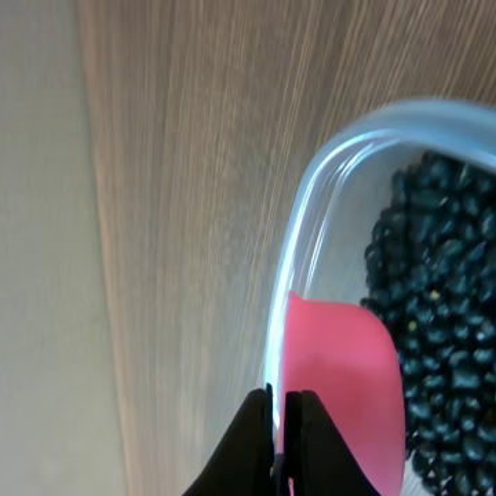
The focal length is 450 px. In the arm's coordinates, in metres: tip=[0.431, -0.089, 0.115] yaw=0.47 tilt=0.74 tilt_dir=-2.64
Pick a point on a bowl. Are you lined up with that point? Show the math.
Bowl: at (386, 139)
Spot straight below the gripper: (453, 270)
Gap right in the picture ≈ -0.012 m
Gap up in the picture ≈ 0.047 m
Picture right, in the arm's axes = (cos(yaw), sin(yaw)) = (cos(0.47), sin(0.47)) = (0.892, 0.453)
Picture up, in the arm's axes = (-sin(yaw), cos(yaw)) = (-0.453, 0.892)
Move = gap right × picture right + gap up × picture up = -0.012 × (0.892, 0.453) + 0.047 × (-0.453, 0.892) = (-0.032, 0.036) m
New position = tip + move = (0.431, -0.089) + (-0.032, 0.036) = (0.399, -0.053) m
Length of the move = √((-0.032)² + 0.036²) = 0.048 m
Lined up (within 0.02 m)? 0.048 ≥ 0.02, so no
